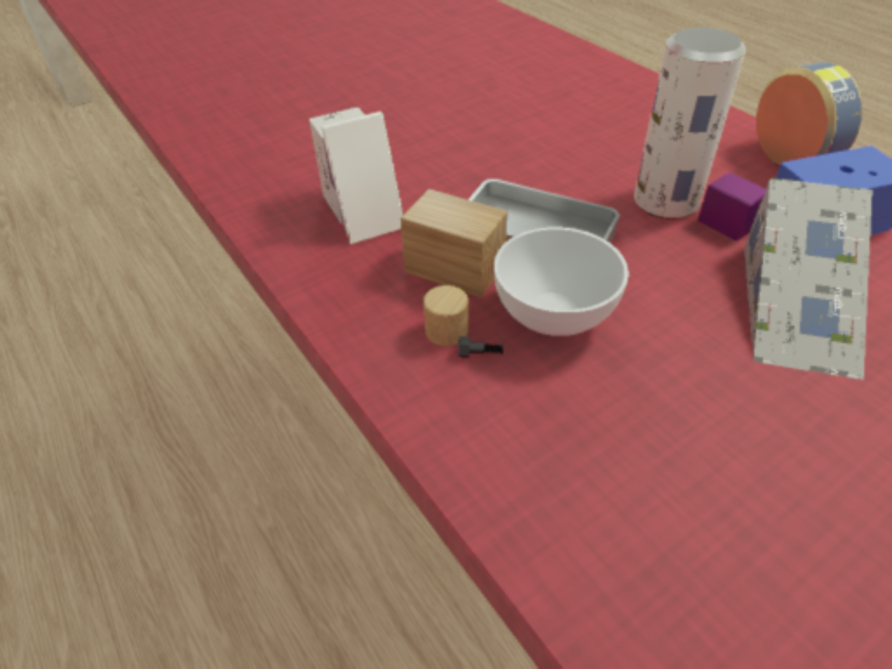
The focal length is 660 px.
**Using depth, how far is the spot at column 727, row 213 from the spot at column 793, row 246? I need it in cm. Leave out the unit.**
7.1

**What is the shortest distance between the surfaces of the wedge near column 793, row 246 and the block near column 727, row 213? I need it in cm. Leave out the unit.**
0.7

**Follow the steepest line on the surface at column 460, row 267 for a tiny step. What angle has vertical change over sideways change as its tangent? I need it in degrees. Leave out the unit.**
90

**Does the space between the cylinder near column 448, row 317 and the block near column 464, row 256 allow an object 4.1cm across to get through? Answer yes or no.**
No.

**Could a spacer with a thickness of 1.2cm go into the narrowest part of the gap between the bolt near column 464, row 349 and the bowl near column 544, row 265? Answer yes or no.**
Yes.

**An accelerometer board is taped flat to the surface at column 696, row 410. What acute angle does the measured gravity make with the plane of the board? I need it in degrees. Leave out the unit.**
90

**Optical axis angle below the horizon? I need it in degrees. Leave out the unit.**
45

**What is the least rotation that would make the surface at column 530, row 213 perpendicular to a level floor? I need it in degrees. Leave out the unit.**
88

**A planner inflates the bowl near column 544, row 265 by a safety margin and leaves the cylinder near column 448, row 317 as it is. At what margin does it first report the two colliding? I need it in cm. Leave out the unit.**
2.0

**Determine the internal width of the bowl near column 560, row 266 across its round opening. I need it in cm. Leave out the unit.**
8.1

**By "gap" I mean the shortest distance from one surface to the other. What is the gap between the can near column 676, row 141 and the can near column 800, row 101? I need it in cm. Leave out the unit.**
9.3

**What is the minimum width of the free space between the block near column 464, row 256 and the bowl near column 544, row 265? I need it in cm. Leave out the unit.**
1.1

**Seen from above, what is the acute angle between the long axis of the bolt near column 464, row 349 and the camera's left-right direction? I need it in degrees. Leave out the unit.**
6

